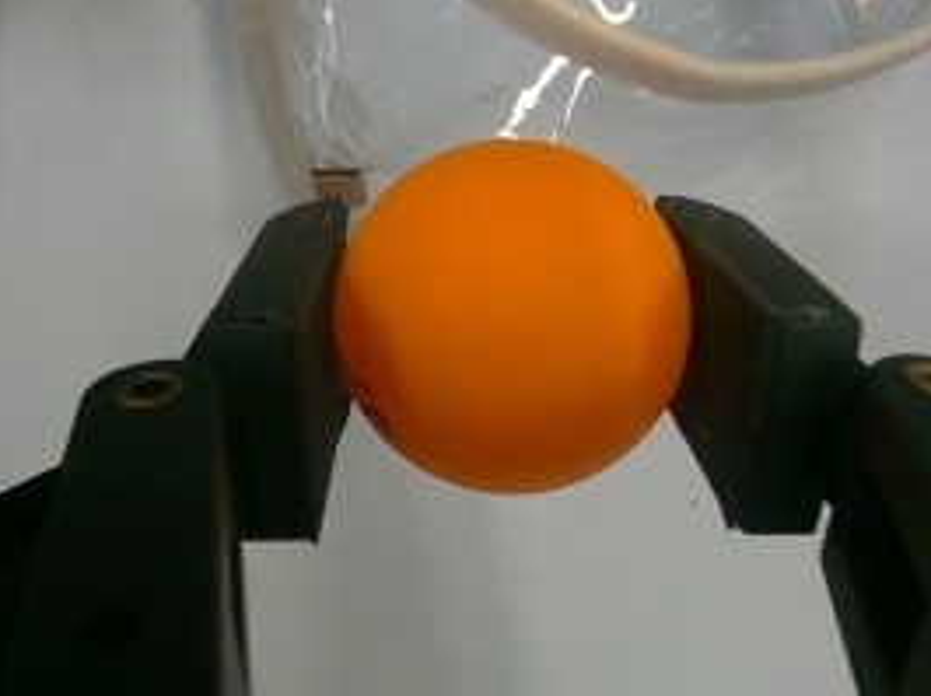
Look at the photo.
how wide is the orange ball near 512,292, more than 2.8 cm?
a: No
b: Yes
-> b
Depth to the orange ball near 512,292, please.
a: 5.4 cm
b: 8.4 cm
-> b
